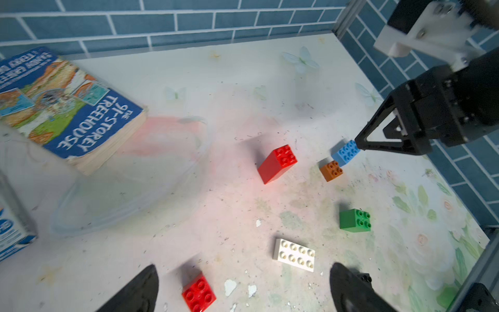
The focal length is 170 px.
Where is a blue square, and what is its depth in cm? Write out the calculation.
Pixel: (196, 21)
Endpoints: (177, 22), (212, 21)
Span in pixels = √((212 - 177)² + (22 - 21)²) = 35 px
Physical span ≈ 8.0 cm
Distance from the camera = focal length · physical span / span in pixels = 170 · 8.0 / 35 = 38.9 cm
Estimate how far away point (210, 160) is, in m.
0.32
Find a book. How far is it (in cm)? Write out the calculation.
Pixel: (61, 107)
Endpoints: (38, 144), (84, 71)
Span in pixels = √((84 - 38)² + (144 - 71)²) = 86 px
Physical span ≈ 13.4 cm
Distance from the camera = focal length · physical span / span in pixels = 170 · 13.4 / 86 = 26.5 cm
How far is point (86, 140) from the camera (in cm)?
24.8
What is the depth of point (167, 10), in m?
0.36
